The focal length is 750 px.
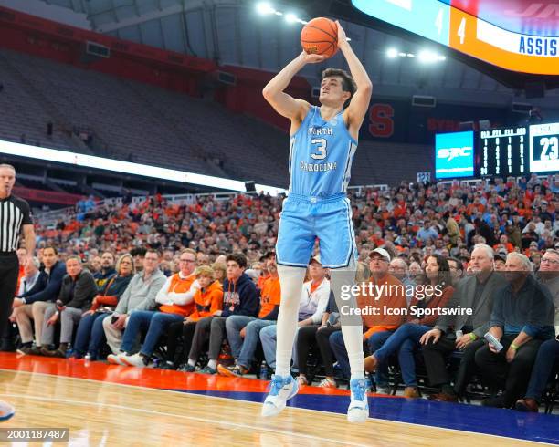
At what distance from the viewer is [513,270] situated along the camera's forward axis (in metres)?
6.11

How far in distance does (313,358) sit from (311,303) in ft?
1.89

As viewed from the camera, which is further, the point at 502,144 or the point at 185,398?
the point at 502,144

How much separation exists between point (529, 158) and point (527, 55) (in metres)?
7.56

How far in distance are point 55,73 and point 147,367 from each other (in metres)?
27.5

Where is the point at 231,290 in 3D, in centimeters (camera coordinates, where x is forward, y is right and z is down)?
(822, -53, 74)

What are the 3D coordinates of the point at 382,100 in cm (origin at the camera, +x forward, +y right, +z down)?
(3797, 523, -625)

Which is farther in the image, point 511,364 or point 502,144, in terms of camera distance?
point 502,144

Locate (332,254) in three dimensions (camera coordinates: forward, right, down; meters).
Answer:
(4.34, 0.31, 0.18)

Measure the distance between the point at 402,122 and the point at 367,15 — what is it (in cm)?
1671

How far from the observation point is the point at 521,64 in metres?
24.0

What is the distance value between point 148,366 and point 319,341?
2.50 m

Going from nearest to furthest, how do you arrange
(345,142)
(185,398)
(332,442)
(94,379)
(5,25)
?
(332,442)
(345,142)
(185,398)
(94,379)
(5,25)

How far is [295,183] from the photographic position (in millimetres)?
4500

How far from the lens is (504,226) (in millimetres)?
13789

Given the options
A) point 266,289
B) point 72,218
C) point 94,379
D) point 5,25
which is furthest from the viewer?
point 5,25

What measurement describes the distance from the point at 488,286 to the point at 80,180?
26.9m

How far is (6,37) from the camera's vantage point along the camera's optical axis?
32375mm

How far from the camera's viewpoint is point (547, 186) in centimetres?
1614

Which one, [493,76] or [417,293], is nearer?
[417,293]

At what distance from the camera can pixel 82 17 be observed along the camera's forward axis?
3394 cm

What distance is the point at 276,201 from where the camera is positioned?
68.7 ft

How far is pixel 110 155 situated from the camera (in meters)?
30.5
